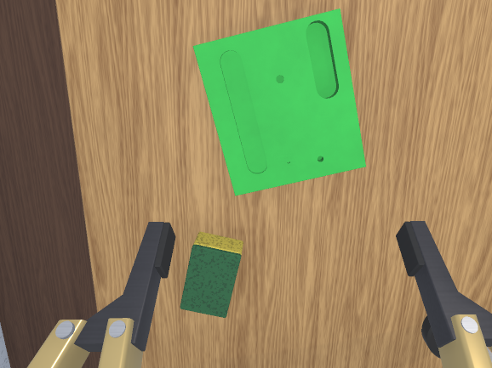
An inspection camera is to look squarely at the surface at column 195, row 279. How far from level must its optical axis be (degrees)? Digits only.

90

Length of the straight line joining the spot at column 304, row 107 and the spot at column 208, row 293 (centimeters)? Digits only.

26.7

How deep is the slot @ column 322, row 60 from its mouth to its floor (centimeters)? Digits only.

1.5

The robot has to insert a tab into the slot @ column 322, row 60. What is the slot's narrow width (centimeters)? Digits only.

2.6

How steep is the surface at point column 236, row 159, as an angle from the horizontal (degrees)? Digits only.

0

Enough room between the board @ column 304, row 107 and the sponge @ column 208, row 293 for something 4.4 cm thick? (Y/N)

Y

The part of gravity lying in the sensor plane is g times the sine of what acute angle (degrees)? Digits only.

19

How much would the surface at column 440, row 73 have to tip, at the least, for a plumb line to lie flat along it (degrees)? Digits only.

90

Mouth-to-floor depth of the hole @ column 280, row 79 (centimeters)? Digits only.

0.6

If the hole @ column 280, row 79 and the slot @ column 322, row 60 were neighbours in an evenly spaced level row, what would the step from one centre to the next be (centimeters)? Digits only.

5.2

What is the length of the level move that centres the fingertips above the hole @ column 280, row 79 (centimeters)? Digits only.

5.6

